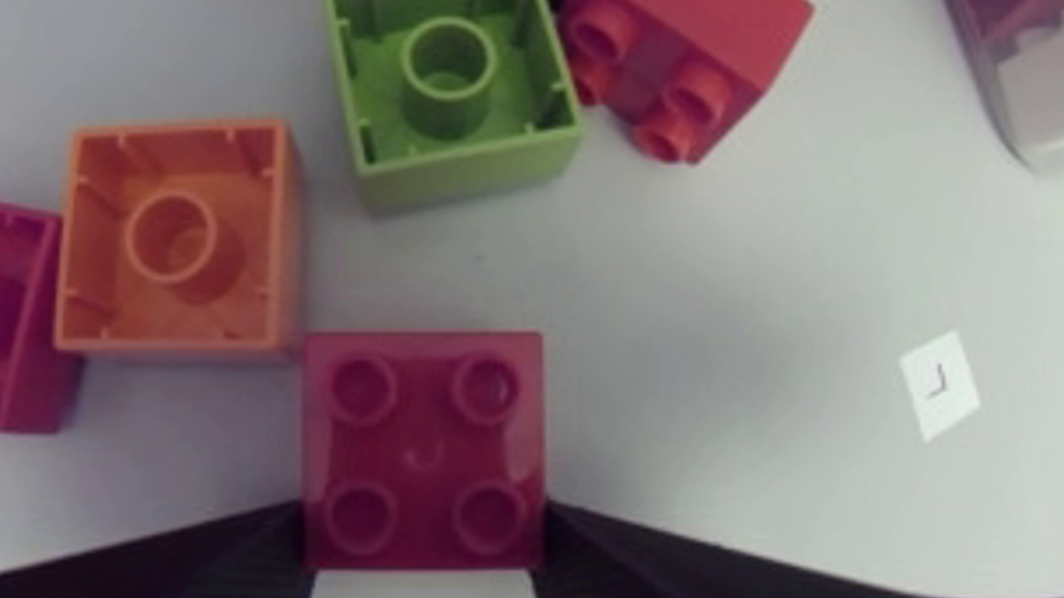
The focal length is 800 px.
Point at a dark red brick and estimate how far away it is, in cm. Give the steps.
Location: (425, 435)
Edges: (302, 451), (544, 451)
Size in pixels = 544 − 302 = 242 px
Actual size ≈ 3.0 cm
Depth = focal length × actual size / size in pixels = 800 × 3.0 / 242 = 9.9 cm
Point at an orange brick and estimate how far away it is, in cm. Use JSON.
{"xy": [180, 243], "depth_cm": 11.1}
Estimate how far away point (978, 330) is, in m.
0.125
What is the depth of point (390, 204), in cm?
11.9
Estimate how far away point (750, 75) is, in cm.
9.8
